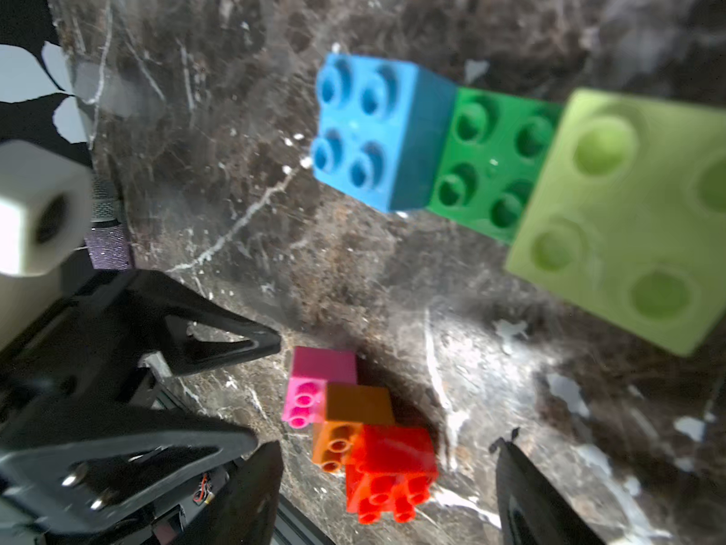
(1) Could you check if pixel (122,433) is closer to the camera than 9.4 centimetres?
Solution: No
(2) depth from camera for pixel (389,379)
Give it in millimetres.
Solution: Around 149 millimetres
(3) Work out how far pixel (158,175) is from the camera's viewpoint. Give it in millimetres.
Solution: Around 319 millimetres
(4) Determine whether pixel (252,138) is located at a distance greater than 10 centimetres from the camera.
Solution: Yes
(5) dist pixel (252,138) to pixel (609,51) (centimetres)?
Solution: Around 17.3 centimetres
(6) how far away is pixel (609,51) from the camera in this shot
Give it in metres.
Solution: Around 0.072 metres
